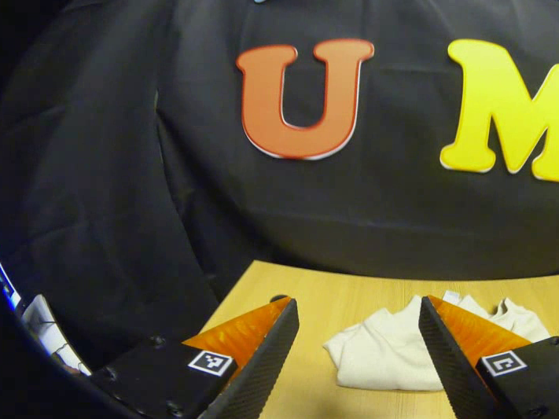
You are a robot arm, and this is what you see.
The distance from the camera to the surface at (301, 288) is 53.0 centimeters.
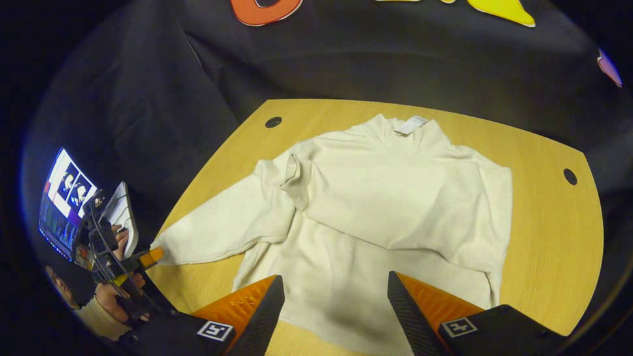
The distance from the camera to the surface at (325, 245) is 32.5 centimeters.
